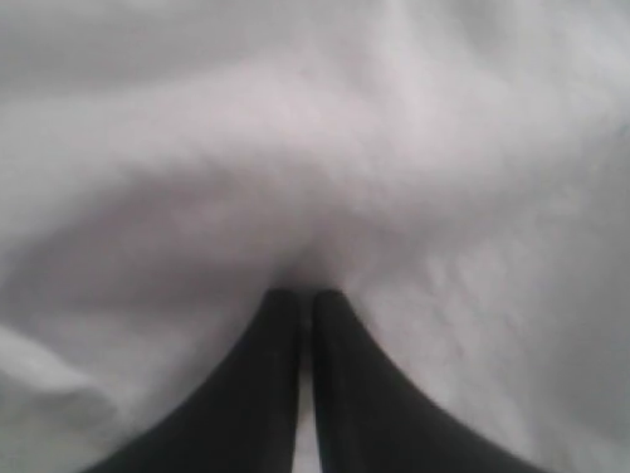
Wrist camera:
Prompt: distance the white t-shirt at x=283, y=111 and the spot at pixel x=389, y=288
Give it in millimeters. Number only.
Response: 44

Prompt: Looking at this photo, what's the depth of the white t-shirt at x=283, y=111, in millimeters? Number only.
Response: 116

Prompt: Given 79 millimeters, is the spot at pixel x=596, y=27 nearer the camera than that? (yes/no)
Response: no

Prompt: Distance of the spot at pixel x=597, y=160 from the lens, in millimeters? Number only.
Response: 128

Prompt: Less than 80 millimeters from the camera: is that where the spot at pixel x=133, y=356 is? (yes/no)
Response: no

